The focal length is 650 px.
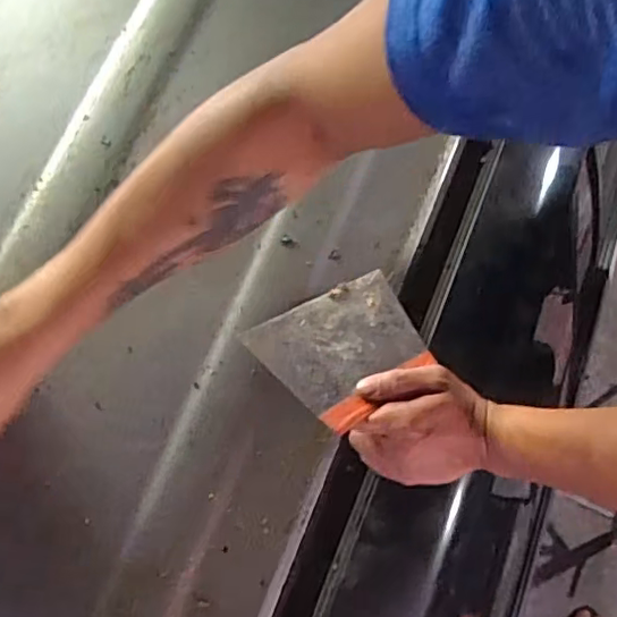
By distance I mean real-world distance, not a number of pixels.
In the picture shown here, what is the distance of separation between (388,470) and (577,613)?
6.131ft

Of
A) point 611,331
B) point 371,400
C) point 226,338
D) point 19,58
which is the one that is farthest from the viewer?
point 611,331

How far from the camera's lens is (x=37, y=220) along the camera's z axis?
546 millimetres

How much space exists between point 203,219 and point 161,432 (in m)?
0.206

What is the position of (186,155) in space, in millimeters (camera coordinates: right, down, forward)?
(-70, -87, 373)

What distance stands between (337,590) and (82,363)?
0.876 ft

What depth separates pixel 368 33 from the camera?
34.2 cm

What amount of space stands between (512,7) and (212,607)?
440mm

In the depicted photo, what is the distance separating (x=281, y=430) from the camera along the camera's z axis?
520mm

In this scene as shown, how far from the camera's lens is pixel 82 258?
40.0 centimetres

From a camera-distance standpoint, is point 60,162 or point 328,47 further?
point 60,162

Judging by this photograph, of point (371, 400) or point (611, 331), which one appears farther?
point (611, 331)

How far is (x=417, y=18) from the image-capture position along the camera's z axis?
271 millimetres

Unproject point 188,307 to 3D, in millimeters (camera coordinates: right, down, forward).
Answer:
(-100, 0, 547)

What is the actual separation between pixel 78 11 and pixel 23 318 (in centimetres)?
36.4

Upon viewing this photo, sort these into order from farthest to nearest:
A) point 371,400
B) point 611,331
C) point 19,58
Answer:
1. point 611,331
2. point 19,58
3. point 371,400

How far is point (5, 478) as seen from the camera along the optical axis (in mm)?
500

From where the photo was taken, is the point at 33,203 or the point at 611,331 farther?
the point at 611,331

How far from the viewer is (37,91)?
1.965 feet

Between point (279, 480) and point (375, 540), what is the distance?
87 mm

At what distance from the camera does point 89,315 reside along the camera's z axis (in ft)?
1.345

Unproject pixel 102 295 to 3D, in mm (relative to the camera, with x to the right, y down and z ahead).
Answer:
(-128, -8, 405)

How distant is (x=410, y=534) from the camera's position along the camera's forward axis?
1.668 ft
